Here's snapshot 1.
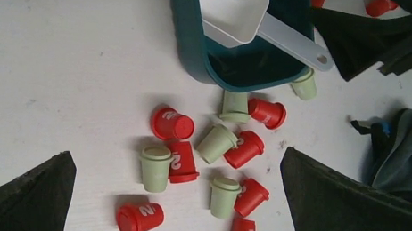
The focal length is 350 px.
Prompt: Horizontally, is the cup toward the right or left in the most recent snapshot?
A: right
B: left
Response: B

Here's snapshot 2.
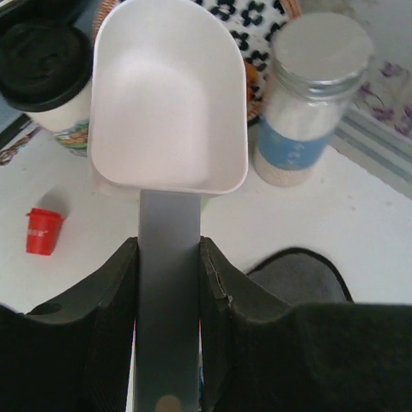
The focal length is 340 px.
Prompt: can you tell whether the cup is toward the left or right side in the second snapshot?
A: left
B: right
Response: A

